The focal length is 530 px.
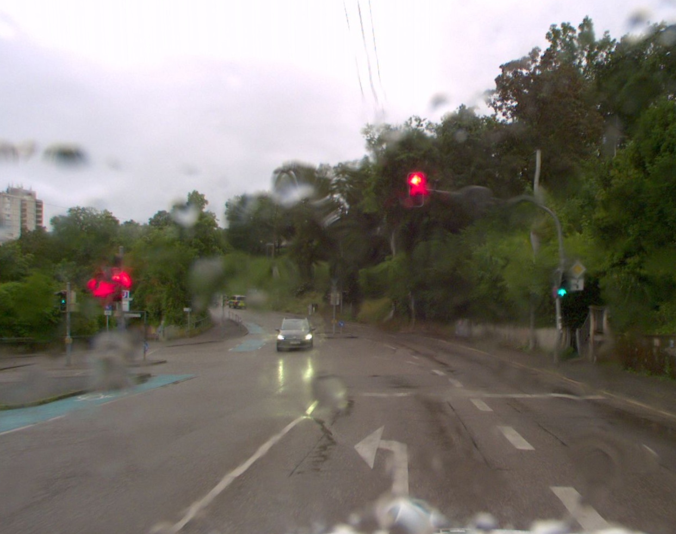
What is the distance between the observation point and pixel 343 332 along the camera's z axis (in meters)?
42.5

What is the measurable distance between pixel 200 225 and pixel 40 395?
34574 mm

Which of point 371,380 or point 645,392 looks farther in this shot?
point 371,380

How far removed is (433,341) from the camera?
32.4m

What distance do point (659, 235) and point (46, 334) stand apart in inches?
1308

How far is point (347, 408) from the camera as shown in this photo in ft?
32.2

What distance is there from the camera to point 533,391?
11765mm

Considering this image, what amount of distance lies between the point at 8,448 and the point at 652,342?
14.6 m

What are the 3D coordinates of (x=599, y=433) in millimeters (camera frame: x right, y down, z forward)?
(3899, 2428, 7133)

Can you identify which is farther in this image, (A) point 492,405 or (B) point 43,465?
(A) point 492,405

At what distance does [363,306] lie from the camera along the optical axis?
2361 inches

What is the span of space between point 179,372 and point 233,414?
10047 mm

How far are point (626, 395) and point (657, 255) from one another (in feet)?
19.4

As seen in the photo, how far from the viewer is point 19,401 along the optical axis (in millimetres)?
12512

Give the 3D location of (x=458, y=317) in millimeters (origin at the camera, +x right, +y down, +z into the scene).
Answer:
(9402, 3814, 39251)

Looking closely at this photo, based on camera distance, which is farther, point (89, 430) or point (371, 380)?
point (371, 380)

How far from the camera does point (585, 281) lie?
19.5 metres

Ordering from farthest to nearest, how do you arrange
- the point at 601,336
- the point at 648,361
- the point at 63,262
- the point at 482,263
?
the point at 63,262 > the point at 482,263 > the point at 601,336 > the point at 648,361

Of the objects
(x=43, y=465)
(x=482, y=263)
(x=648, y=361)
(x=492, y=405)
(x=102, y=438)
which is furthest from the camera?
(x=482, y=263)

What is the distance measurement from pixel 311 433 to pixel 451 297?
29.5 m

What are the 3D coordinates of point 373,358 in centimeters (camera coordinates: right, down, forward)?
(165, 384, 2221)

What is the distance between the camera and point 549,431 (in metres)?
7.32

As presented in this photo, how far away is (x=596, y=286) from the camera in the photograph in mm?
19614
